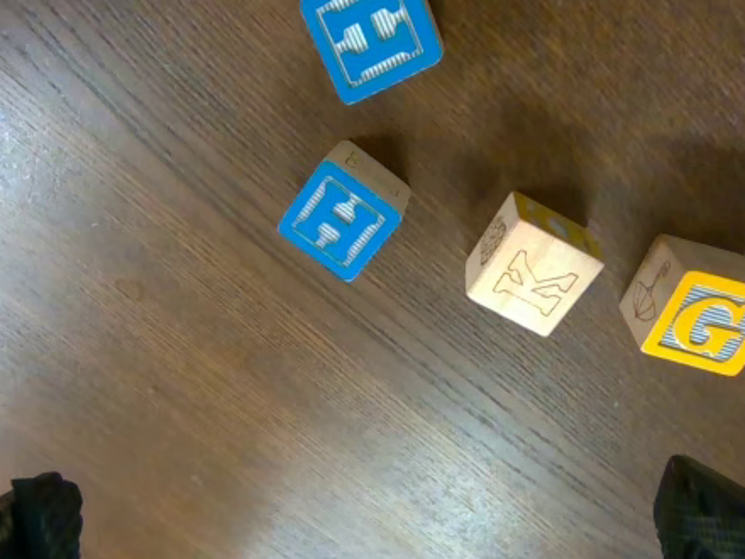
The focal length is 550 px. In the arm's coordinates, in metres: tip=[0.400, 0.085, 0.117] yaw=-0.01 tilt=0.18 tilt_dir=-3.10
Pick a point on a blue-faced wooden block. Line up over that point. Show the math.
Blue-faced wooden block: at (344, 214)
Spot straight below the gripper: (410, 249)
Gap right in the image ≈ -0.018 m
Gap up in the image ≈ 0.022 m
Image right, in the arm's axes = (cos(yaw), sin(yaw)) = (cos(-0.01), sin(-0.01)) = (1.000, -0.010)
Image up, in the arm's axes = (-sin(yaw), cos(yaw)) = (0.010, 1.000)
Move = gap right · image right + gap up · image up = -0.018 · (1.000, -0.010) + 0.022 · (0.010, 1.000) = (-0.018, 0.022) m
New position = tip + move = (0.400, 0.085) + (-0.018, 0.022) = (0.382, 0.107) m
Distance to move = √((-0.018)² + 0.022²) = 0.028 m
Lined up to begin with (within 0.02 m)? 0.028 ≥ 0.02, so no
